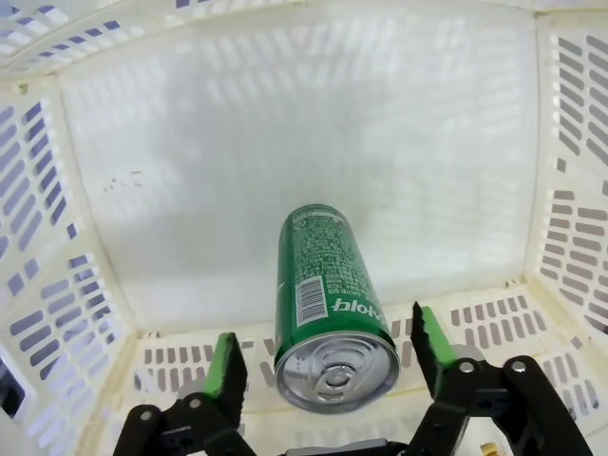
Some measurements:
The green can near (322, 275) and the spot at (352, 218): which of them is farther from the lens?
spot at (352, 218)
Tell me which of the spot at (208, 217) and the spot at (177, 77) sits nearer to the lens.
spot at (177, 77)
How far is the spot at (400, 415) from me, looking through this camera, in cm?
19.0
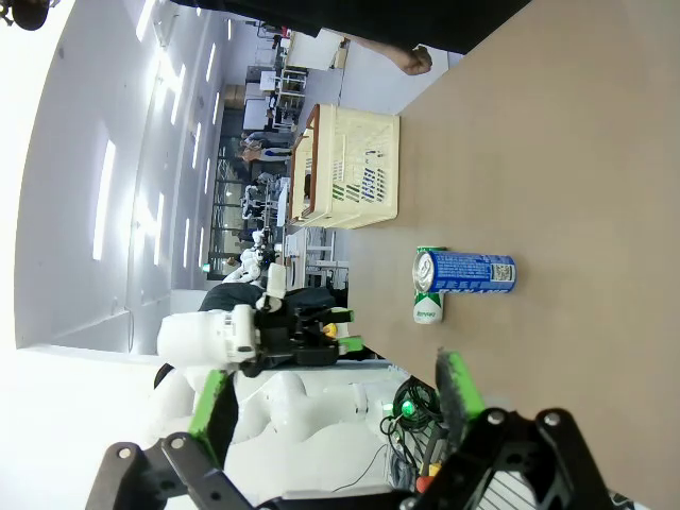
The spot at (403, 151) and the blue can near (468, 272): which of them is farther from the lens?
spot at (403, 151)
Tell me which of the spot at (218, 228) and the spot at (418, 138) sits nearer to the lens.
spot at (418, 138)
How far is the spot at (407, 396) from me, looking through this camera, in cm?
95.2
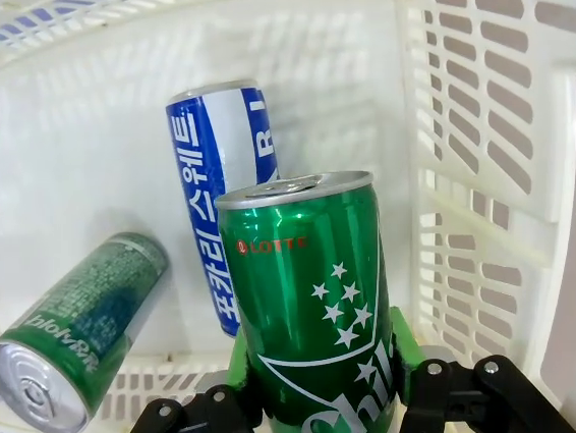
The spot at (465, 399) and the DAMDA shopping basket near (481, 132): which of them is farther from the lens?
DAMDA shopping basket near (481, 132)
Tell me which of the spot at (348, 141) and the green Lotte can near (308, 265) sits nearer to the lens.
green Lotte can near (308, 265)
How far is the blue Pocari Sweat can near (217, 173) from me, looking through this camera, in cm?
16.8
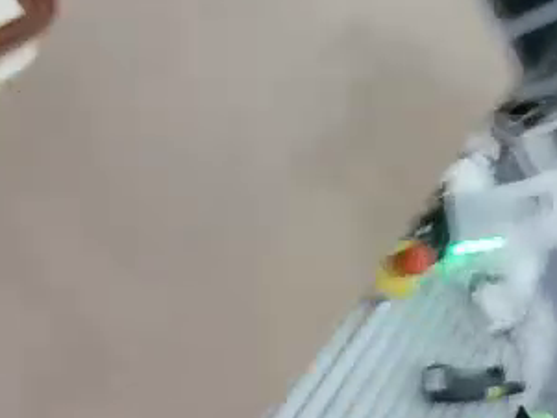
The spot at (469, 391) and the spot at (154, 411): which of them is farther from the lens?
spot at (469, 391)
Tell me which of the spot at (148, 295) and the spot at (361, 169) sits nearer to the lens.
spot at (148, 295)
How far is the spot at (4, 49) from me, looking through this camera, in cm?
27.2
